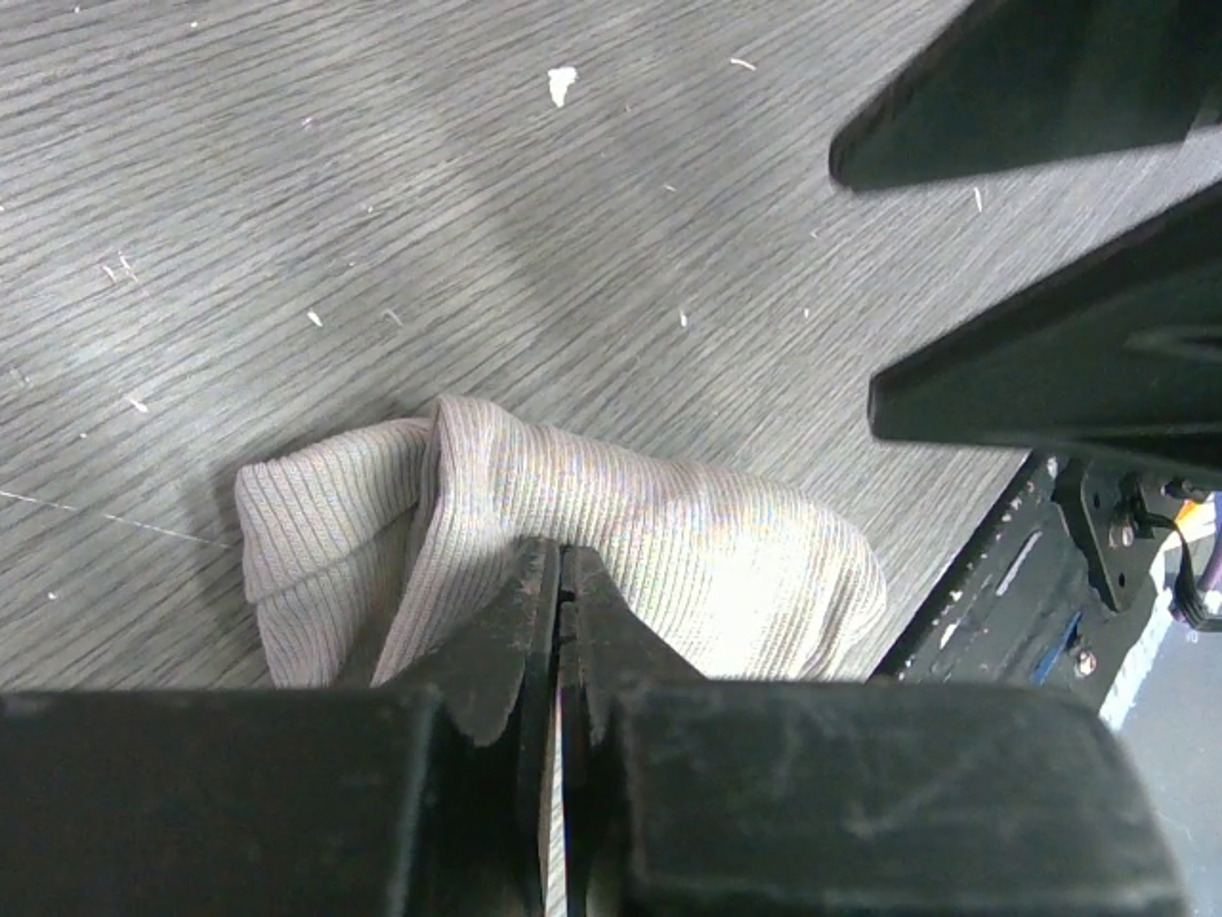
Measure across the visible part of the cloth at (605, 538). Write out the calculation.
Real span ≈ 12.0 cm
Edges: (245, 543), (860, 536)
Apparent span = √((860 - 245)² + (543 - 536)²) = 615 px
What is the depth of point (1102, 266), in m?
0.101
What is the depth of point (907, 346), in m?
0.268
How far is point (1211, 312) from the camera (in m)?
0.099
